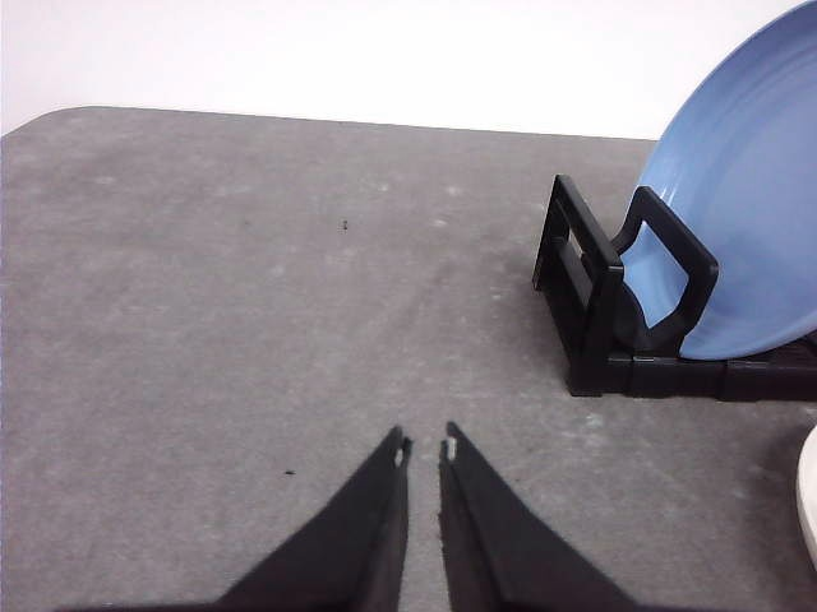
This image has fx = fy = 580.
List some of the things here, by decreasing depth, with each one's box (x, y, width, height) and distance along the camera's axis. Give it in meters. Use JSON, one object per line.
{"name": "blue plate", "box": [622, 1, 195, 359], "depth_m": 0.357}
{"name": "black dish rack", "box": [534, 175, 283, 225], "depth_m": 0.297}

